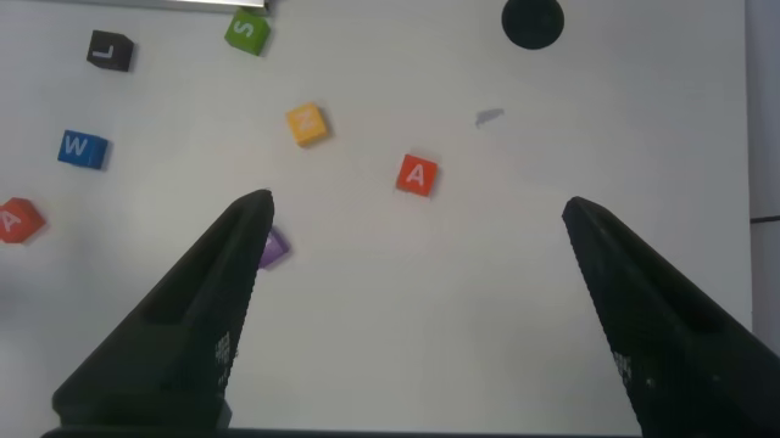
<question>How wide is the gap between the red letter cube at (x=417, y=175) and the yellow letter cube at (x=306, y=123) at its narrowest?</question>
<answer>about 7.1 centimeters</answer>
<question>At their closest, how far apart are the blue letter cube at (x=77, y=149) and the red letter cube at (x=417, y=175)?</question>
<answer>about 26.6 centimeters</answer>
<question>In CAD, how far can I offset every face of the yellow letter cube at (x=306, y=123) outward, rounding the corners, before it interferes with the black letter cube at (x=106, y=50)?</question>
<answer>about 16.0 centimeters</answer>
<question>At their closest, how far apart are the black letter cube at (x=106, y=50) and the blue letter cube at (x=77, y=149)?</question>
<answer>about 6.3 centimeters</answer>
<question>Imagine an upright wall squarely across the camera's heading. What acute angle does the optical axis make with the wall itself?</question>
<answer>about 5°</answer>
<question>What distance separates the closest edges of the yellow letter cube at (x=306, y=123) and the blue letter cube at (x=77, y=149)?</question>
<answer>about 16.7 centimeters</answer>
